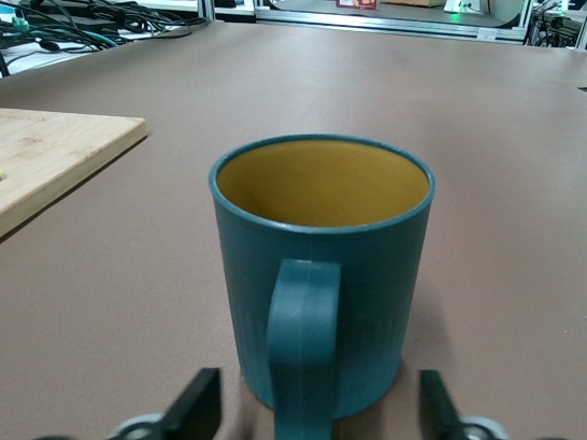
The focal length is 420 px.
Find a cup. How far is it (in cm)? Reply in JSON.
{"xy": [324, 274], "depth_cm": 12.1}
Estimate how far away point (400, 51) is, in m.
1.00
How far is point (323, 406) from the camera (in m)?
0.12
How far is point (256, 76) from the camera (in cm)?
69.9
